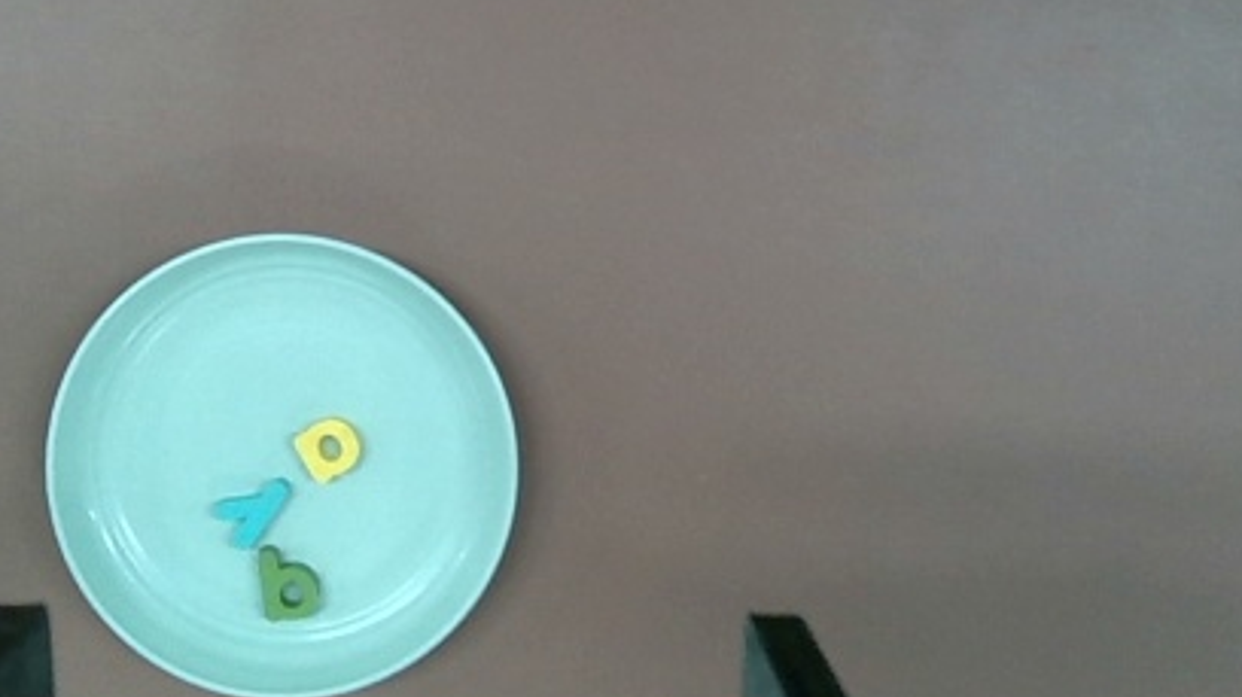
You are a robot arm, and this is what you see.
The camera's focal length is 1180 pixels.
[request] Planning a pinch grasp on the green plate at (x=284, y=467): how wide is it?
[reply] 200 millimetres
